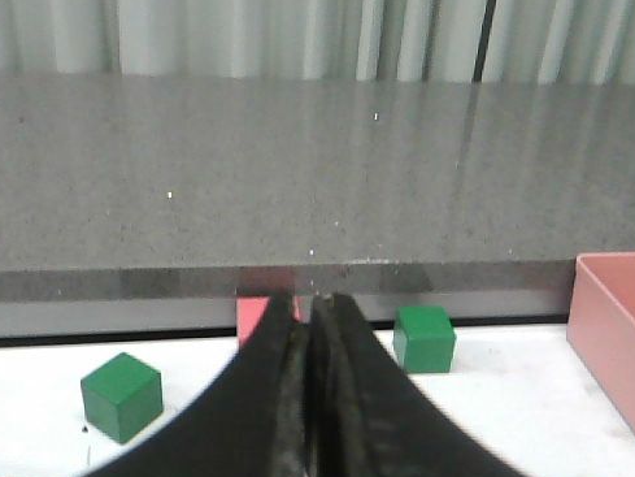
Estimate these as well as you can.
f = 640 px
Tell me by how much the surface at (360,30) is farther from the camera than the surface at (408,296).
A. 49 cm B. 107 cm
A.
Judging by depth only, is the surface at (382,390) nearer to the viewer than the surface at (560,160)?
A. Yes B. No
A.
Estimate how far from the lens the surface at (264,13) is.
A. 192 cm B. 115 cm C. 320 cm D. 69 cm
B.
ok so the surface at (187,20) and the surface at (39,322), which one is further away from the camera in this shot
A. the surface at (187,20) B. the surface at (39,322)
A.
